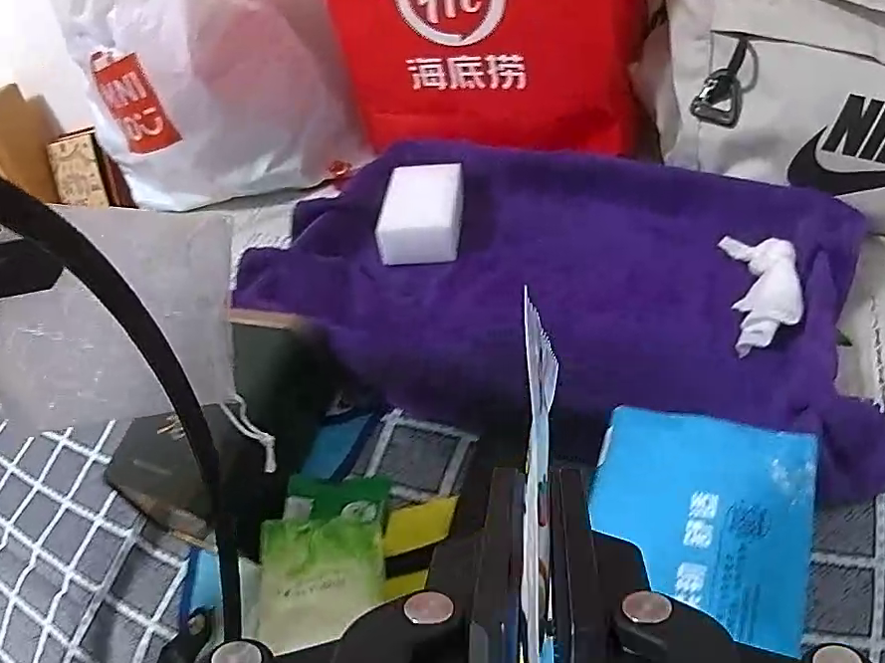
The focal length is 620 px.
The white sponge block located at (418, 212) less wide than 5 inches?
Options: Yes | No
Yes
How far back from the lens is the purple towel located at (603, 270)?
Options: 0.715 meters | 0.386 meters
0.386 meters
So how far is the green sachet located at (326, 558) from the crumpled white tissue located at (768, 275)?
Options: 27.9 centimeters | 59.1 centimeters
27.9 centimeters
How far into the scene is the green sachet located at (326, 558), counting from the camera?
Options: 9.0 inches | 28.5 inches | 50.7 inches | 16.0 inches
9.0 inches
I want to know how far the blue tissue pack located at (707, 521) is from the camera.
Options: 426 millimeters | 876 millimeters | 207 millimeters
207 millimeters
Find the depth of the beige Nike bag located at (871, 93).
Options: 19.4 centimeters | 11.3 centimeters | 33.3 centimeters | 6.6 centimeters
33.3 centimeters
